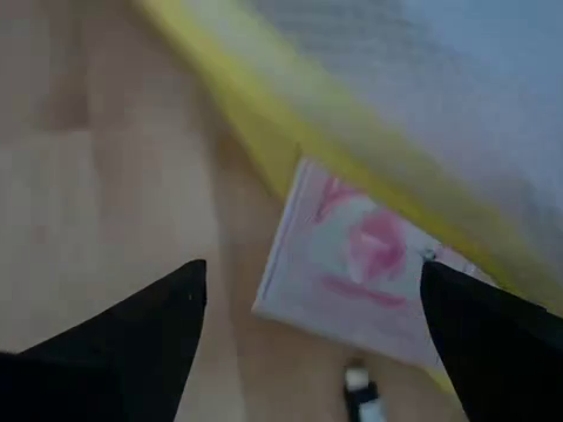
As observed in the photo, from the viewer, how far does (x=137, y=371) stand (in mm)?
65

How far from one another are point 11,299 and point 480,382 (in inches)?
5.96

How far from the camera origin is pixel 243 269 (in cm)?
14.5

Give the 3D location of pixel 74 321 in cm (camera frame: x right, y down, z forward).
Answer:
(-7.6, 4.0, 13.7)

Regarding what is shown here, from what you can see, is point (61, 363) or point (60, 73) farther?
point (60, 73)

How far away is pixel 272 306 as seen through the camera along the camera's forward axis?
144 millimetres

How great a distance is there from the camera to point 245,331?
14.2 centimetres

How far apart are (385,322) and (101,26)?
16.5cm

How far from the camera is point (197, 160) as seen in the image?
0.15m

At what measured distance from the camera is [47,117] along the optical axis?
148 mm

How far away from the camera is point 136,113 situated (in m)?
0.15

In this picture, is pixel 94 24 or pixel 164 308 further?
pixel 94 24

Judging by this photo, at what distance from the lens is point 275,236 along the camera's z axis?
0.484ft

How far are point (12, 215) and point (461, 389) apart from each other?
0.16m

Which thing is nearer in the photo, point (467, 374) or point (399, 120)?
point (467, 374)

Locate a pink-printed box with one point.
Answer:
(370, 272)

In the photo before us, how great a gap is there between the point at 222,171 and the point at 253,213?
21 millimetres

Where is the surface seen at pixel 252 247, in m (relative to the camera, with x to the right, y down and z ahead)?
(-0.011, 0.014, 0.147)
